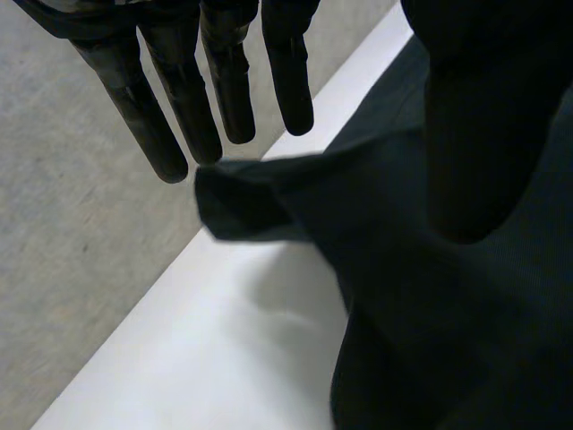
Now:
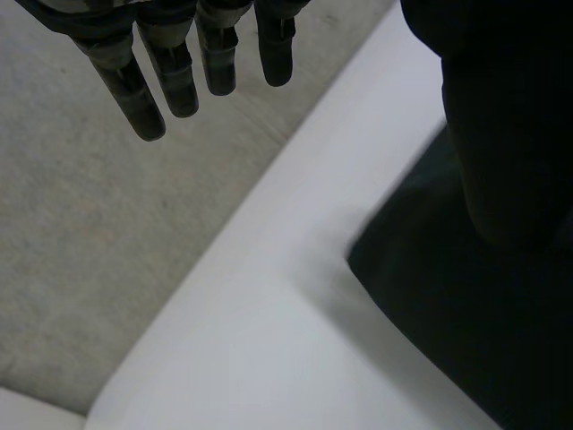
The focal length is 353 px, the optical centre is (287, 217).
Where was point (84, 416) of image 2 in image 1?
out of view
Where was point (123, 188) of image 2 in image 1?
[31, 224]
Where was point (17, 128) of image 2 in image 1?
out of view
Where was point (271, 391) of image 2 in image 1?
out of view
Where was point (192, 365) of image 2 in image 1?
out of view
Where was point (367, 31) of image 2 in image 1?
[318, 88]
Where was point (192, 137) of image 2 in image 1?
[129, 171]
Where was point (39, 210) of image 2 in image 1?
out of view
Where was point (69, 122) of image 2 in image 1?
out of view
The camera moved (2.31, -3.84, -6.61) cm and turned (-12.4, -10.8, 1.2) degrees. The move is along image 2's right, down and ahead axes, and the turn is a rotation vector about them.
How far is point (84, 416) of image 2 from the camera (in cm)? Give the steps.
In image 1: out of view, so can't triangulate
Estimated depth ≈ 56.7 cm
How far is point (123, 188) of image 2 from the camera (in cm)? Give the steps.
In image 1: (31, 224)
Lens distortion: small
Without the rotation = (31, 224) rotated by (12.4, 10.8, -1.2) degrees = (118, 154)
Shift in y = 154 − 188 = -34 px
Pixels from centre = 154 − 217 = -63 px
Depth = (focal length × move down − pixels from centre × move ahead) / shift = (353 × (-3.84) − (-63) × (-6.61)) / (-34) = (-1355.52 − 416.43) / (-34) = -1771.95 / (-34) = 52.1 cm
